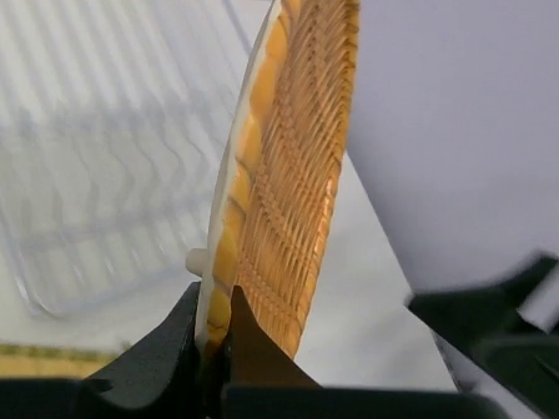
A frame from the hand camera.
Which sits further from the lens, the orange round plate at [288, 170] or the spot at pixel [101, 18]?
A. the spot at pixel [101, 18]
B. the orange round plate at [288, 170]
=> A. the spot at pixel [101, 18]
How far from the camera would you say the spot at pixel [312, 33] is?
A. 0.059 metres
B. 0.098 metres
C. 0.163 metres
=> C. 0.163 metres
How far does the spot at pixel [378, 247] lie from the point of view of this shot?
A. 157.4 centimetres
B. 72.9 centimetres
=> B. 72.9 centimetres
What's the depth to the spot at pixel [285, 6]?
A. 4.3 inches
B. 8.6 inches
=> A. 4.3 inches
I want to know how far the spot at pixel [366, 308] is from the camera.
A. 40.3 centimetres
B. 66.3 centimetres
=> B. 66.3 centimetres
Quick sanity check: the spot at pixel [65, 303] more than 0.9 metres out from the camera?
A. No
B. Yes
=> A. No
